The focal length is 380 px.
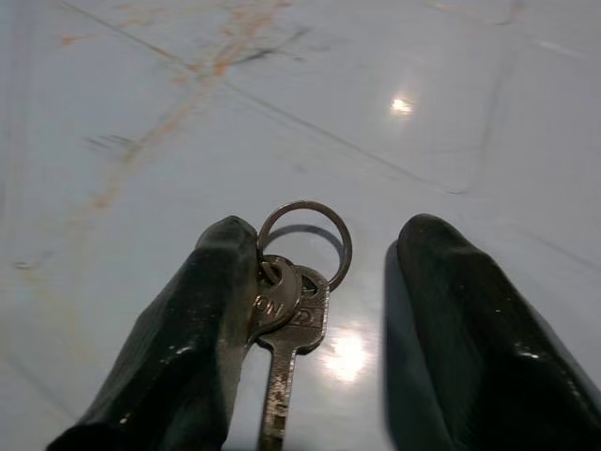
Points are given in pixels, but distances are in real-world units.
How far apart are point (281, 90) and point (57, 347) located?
11.4 cm

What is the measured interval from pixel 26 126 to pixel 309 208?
0.109 m

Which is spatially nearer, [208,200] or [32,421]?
[32,421]

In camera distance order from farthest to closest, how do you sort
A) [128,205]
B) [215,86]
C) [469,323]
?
[215,86], [128,205], [469,323]

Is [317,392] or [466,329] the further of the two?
[317,392]

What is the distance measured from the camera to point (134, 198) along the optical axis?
121mm

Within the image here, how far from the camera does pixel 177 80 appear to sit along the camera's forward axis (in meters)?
0.152

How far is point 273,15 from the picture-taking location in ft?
0.592

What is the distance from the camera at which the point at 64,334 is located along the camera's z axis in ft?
0.311

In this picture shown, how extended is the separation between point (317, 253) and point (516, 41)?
0.509 feet

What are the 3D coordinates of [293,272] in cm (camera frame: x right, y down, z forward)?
(-0.1, 1.3, 9.9)

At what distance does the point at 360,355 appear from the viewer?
93mm

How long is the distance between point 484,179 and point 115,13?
0.577 feet

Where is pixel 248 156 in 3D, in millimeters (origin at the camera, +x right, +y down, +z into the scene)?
(-17, -22, 132)

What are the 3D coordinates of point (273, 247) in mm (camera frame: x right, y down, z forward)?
(-7, 8, 108)

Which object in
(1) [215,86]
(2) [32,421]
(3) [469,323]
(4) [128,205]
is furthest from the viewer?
(1) [215,86]

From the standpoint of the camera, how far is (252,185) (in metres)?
0.125

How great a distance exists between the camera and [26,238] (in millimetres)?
111

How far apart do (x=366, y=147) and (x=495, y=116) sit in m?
0.057

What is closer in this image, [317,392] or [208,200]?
[317,392]

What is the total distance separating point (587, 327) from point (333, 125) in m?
0.100

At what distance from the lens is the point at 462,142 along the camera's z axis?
14.0 centimetres

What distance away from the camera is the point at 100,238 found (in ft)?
0.367
